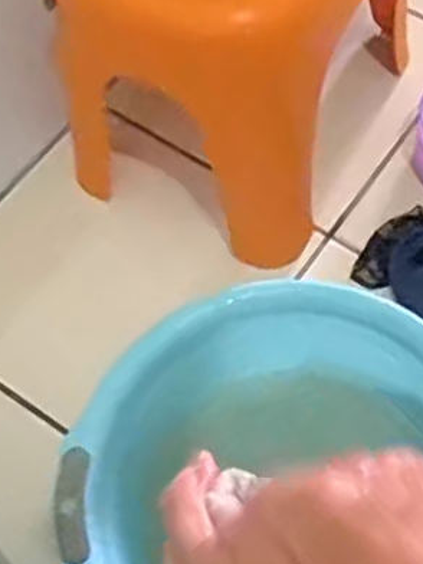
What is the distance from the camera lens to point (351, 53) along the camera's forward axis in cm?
96.6

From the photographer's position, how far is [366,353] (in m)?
0.709

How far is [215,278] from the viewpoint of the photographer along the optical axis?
2.895 feet

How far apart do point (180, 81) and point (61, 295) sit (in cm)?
29.5

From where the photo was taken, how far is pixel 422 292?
826mm

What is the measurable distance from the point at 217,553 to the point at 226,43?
0.406 meters

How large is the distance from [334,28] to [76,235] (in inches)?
13.07

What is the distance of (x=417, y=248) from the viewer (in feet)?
2.721

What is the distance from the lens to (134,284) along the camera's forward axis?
89.4 centimetres

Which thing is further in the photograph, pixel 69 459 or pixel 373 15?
pixel 373 15

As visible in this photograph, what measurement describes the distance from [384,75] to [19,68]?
1.303 ft

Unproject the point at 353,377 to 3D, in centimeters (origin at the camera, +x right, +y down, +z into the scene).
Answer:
(12.0, 8.1, 72.4)

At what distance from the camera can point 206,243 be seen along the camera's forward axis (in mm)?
884

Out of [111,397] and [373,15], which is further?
[373,15]

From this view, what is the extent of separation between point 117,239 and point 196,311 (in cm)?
22.5

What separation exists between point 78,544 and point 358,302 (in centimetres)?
28.4

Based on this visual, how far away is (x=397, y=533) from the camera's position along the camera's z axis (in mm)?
342

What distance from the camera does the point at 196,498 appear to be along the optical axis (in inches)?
16.43

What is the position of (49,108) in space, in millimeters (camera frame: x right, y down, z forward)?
(-175, -188, 974)

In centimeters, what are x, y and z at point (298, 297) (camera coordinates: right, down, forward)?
(7.2, 1.3, 71.0)
